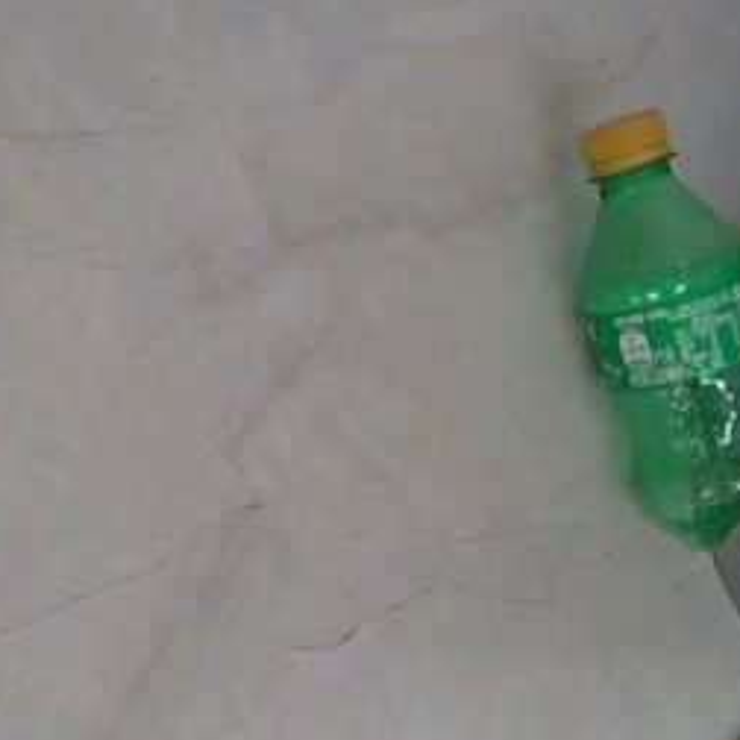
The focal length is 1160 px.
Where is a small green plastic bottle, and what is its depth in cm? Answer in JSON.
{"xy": [685, 356], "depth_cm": 40.3}
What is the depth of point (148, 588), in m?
0.313
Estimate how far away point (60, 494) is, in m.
0.299
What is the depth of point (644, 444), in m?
0.432
